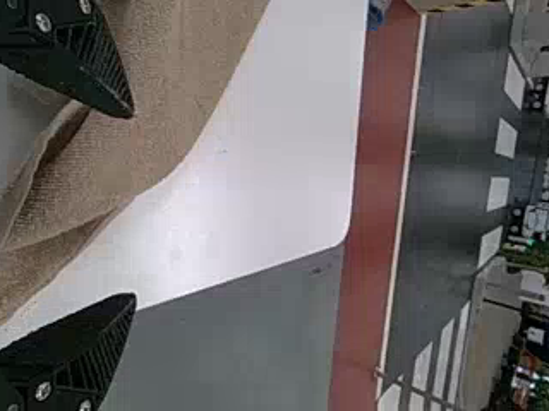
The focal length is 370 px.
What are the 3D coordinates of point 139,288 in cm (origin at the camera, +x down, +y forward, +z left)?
(7.0, 31.5, 11.3)

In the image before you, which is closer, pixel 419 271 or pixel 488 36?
pixel 419 271

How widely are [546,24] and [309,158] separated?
6.87 meters

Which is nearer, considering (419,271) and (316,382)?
(316,382)

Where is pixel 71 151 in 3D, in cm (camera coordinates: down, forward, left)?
(-3.5, 23.8, 13.0)

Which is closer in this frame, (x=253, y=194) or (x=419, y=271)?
(x=253, y=194)

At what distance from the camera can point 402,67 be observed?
8.769ft

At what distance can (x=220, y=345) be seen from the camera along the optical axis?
1562mm

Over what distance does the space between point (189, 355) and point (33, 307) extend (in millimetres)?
1296

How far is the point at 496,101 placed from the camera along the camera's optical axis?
5.26 metres

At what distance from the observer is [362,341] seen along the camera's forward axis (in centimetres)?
287.3

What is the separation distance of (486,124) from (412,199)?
2.59 m

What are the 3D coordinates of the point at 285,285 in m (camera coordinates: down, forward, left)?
(0.405, 1.894, -0.057)

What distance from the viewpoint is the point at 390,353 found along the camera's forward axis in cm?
333.4

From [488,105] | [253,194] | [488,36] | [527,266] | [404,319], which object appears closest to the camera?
[253,194]

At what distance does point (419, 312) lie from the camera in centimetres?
382.0

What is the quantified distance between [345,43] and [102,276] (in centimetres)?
41.8

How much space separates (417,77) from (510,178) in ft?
17.86

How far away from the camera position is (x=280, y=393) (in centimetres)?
199.0

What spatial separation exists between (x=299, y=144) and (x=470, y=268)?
5804 millimetres

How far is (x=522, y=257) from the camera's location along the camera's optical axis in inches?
288.31

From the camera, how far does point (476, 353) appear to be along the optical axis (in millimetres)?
6542

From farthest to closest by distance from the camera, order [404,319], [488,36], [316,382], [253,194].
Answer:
1. [488,36]
2. [404,319]
3. [316,382]
4. [253,194]
